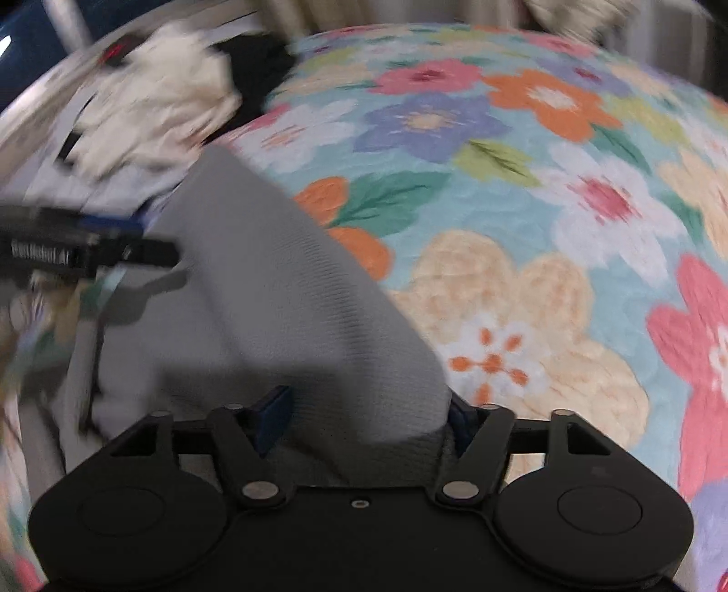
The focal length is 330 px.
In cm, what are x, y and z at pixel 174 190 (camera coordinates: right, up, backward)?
(-21.9, 14.6, -33.9)

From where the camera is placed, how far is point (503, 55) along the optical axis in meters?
0.365

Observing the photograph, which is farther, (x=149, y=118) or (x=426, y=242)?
(x=149, y=118)

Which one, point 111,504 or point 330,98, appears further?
point 330,98

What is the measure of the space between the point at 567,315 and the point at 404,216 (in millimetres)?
119

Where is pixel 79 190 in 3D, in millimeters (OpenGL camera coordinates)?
(-324, 144, -272)

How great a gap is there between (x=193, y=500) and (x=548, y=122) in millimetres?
356

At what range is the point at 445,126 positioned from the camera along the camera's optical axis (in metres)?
0.266

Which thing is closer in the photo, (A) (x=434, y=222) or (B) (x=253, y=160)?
(A) (x=434, y=222)

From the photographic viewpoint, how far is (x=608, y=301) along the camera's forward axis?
0.148 m

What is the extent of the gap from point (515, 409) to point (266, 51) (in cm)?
56.7

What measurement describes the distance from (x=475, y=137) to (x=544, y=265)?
145 mm

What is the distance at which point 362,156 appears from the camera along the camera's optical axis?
265 millimetres

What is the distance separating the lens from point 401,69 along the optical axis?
1.253 ft

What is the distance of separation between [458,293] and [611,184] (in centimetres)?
16.6

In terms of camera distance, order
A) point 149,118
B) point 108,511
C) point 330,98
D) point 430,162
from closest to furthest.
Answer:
point 108,511
point 430,162
point 149,118
point 330,98

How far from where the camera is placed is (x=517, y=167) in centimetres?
21.6

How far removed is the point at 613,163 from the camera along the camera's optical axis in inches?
7.93

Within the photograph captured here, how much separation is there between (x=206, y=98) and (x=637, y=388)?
519 mm

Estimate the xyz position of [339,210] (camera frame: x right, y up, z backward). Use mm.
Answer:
(-13, 74, -232)

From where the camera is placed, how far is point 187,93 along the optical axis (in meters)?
0.319

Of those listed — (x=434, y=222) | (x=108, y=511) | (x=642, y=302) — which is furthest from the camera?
(x=434, y=222)

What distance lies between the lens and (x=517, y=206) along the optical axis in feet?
0.646
